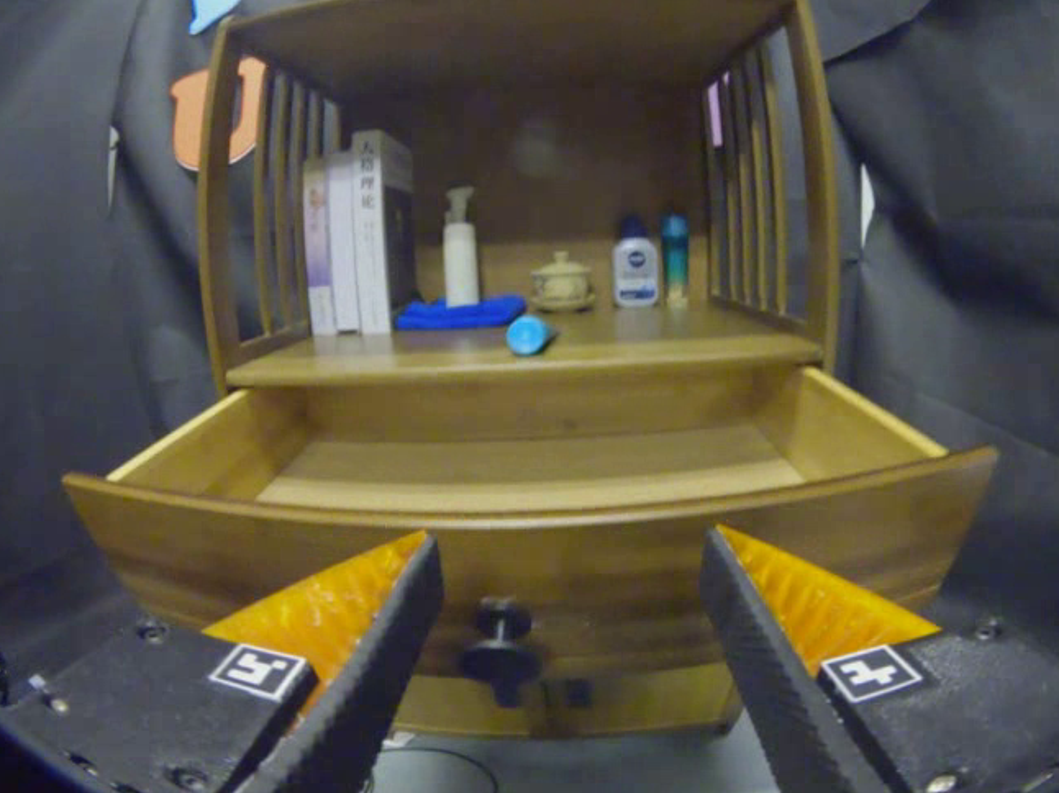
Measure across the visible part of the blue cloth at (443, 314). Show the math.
Real size ≈ 15.7 cm
Edge pixels: (395, 318), (523, 309)
Size in the image = √((523 - 395)² + (318 - 309)²) = 128 px
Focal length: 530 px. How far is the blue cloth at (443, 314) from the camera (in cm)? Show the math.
Distance from the camera = focal length × real size / size in the image = 530 × 15.7 / 128 = 65.0 cm
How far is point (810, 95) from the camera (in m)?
0.383
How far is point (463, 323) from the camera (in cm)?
60.9
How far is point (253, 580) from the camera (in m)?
0.191
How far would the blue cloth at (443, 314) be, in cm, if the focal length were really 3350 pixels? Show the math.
Distance from the camera = focal length × real size / size in the image = 3350 × 15.7 / 128 = 410.9 cm
